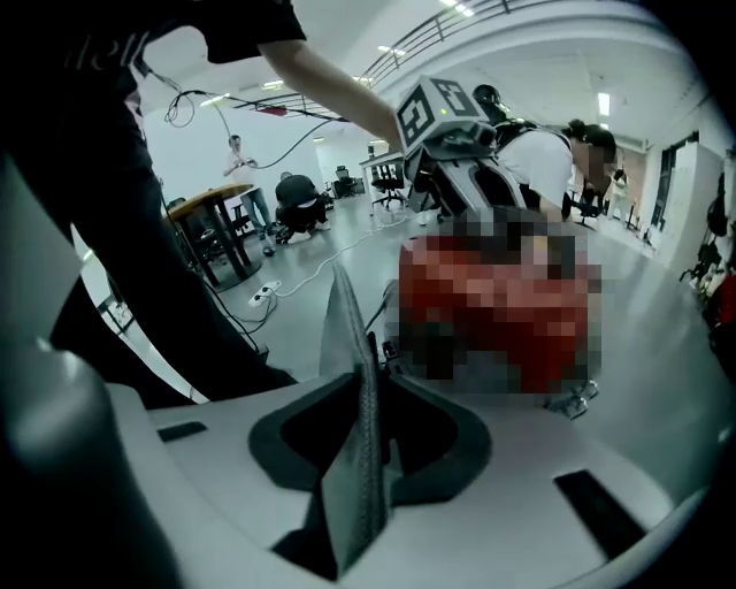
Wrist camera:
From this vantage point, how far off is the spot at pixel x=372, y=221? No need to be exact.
2.1 meters.

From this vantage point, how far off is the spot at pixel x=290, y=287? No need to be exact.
1.1 meters.

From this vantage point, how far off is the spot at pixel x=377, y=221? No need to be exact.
2.1 meters.

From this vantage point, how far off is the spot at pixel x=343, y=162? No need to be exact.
5.7 meters.

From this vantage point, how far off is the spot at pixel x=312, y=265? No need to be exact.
1.3 meters.

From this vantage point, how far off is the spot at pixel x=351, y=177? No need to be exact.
5.8 meters.

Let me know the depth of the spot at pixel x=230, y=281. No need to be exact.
1.4 meters.

